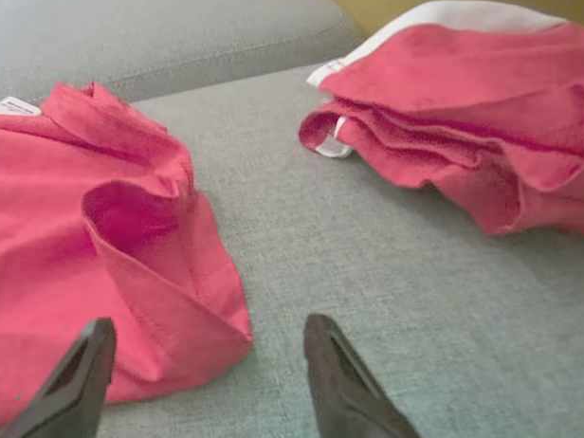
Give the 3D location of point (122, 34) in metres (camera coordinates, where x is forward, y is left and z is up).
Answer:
(0.527, 0.187, 0.204)

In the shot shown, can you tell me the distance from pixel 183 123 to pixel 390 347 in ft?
0.639

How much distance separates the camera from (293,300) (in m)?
0.161

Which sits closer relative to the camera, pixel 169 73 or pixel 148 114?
pixel 148 114

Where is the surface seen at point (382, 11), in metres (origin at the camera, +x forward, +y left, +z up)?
(0.582, -0.095, 0.226)

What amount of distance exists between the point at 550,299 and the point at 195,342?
0.376 feet

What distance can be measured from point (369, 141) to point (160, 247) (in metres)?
0.097

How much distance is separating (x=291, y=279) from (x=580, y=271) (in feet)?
0.311

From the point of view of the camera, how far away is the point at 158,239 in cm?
17.2

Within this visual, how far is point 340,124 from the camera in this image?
21.4cm

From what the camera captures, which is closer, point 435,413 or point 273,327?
point 435,413

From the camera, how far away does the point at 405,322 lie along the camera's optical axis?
15.4 centimetres

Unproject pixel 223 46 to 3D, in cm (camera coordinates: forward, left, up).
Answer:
(52.4, 7.5, 18.1)

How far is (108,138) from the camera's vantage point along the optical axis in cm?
20.8

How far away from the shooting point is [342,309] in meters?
0.158

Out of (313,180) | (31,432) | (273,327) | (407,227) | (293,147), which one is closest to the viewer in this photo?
(31,432)

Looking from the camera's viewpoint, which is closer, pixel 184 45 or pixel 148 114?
pixel 148 114

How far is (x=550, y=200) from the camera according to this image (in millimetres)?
152

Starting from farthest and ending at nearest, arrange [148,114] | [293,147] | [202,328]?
[148,114]
[293,147]
[202,328]

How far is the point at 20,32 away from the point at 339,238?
561 millimetres

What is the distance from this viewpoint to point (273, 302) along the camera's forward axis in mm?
159

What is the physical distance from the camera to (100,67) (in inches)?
19.50

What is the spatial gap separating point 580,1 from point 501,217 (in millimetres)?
440
